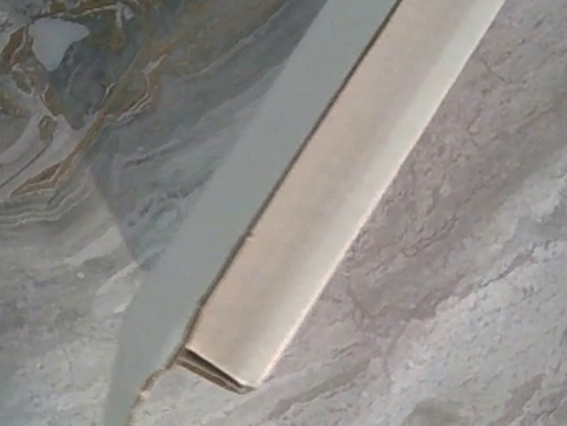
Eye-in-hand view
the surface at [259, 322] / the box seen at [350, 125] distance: 41 millimetres
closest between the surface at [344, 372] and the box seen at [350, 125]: the box seen at [350, 125]
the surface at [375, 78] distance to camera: 126 millimetres
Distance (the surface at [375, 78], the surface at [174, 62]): 146 millimetres
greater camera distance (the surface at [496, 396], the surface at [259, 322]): the surface at [496, 396]
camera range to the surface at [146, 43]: 253 millimetres
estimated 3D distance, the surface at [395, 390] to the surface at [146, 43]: 170 millimetres
